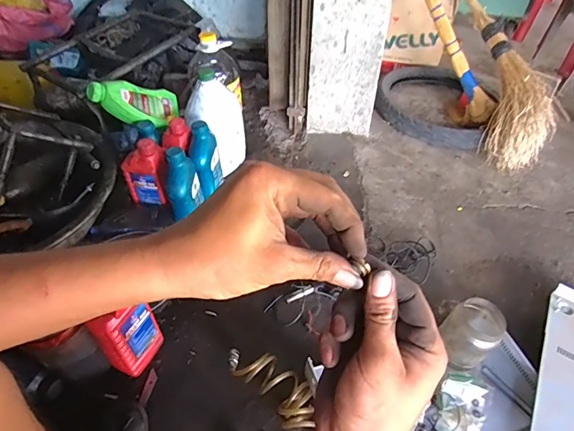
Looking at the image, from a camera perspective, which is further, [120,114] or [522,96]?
[522,96]

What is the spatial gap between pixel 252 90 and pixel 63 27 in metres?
0.807

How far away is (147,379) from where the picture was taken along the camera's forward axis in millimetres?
831

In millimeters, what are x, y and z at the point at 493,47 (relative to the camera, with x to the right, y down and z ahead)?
(676, -549, 1313)

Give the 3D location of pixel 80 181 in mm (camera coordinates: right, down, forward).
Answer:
(-540, -90, 1094)

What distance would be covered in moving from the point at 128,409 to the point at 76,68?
130.8 centimetres

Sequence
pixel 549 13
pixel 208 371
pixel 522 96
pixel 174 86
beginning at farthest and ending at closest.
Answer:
pixel 549 13
pixel 174 86
pixel 522 96
pixel 208 371

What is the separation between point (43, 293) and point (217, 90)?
98.6 centimetres

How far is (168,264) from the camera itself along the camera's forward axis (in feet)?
0.857

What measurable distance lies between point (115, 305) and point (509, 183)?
1296 mm

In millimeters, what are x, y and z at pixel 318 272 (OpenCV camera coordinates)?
(22, 40, 285)

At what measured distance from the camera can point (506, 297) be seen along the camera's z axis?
3.172 feet

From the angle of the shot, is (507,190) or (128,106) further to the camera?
(507,190)

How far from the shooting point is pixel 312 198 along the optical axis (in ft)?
0.899

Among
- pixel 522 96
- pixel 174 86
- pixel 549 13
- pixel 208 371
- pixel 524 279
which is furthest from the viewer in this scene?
pixel 549 13

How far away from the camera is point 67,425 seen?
72.4 cm

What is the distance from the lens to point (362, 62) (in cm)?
122.2

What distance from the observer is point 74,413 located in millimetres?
751

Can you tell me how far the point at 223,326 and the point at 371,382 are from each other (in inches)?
26.24

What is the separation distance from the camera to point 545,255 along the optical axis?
1.068 meters

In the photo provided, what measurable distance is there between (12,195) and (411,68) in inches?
57.76

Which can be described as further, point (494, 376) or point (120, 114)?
point (120, 114)

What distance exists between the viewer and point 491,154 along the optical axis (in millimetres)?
1282
